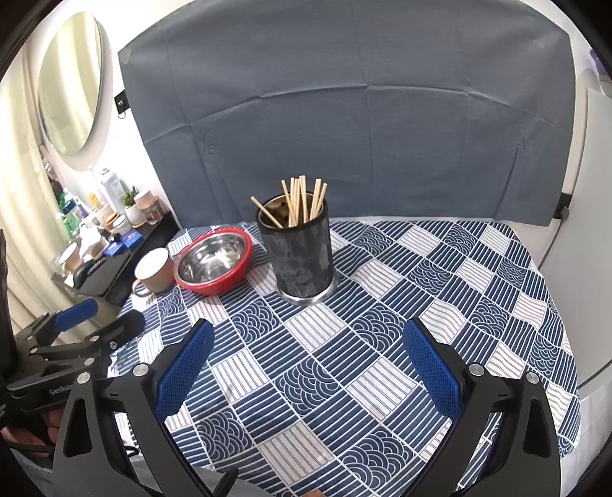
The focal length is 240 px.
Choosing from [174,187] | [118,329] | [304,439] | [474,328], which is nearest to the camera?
[118,329]

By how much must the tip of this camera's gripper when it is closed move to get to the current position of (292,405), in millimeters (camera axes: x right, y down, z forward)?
(-18, 173, 150)

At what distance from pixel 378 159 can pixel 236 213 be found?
38.6 cm

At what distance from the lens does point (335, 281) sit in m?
0.427

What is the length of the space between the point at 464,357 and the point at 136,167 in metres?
0.914

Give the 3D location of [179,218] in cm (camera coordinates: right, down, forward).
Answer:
(-39.6, -11.3, 66.6)

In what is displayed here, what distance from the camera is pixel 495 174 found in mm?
392

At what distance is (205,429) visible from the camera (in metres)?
0.255

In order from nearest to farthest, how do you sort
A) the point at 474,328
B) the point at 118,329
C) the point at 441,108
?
the point at 118,329
the point at 474,328
the point at 441,108

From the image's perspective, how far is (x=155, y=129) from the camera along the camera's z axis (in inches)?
18.06

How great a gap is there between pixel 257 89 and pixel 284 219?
0.277 m

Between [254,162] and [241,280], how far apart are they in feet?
0.873

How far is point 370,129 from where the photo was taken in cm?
40.6

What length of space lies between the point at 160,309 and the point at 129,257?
202mm

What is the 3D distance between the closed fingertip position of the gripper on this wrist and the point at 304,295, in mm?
267

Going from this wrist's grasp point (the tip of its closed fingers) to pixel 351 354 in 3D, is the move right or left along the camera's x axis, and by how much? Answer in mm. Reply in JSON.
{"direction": "right", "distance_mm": 68}

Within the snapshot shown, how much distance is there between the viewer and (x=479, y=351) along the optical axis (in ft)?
0.897

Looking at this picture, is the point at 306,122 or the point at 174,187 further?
the point at 174,187

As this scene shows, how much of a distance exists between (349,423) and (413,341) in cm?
23.3

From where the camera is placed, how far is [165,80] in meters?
0.365

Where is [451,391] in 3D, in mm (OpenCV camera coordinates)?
(52, 48, 61)

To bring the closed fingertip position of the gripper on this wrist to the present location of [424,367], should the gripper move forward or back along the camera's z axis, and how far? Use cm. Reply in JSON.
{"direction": "back", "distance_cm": 4.3}

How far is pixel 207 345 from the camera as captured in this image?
10.4 cm

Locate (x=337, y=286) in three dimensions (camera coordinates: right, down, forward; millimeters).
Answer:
(60, 59, 427)

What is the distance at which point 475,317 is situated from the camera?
1.044 ft

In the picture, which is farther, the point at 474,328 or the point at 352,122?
the point at 352,122

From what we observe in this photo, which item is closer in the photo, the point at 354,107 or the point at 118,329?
the point at 118,329
